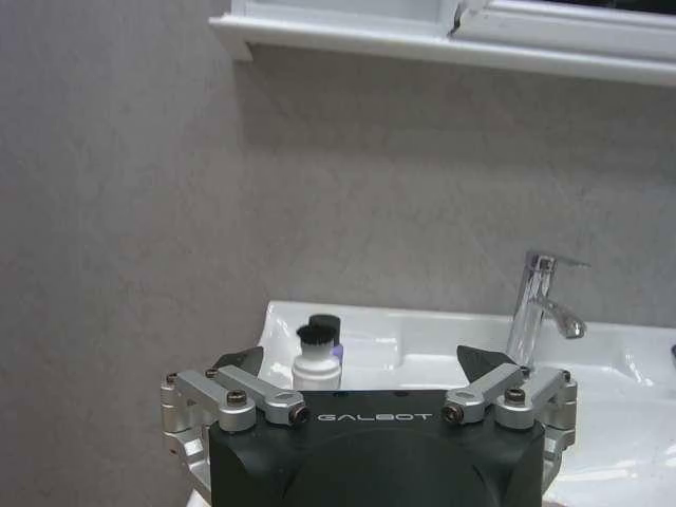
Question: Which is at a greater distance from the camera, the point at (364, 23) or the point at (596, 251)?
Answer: The point at (596, 251)

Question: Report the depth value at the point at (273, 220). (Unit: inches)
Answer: 25.4 inches

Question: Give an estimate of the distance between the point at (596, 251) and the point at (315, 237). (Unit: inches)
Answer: 18.2 inches

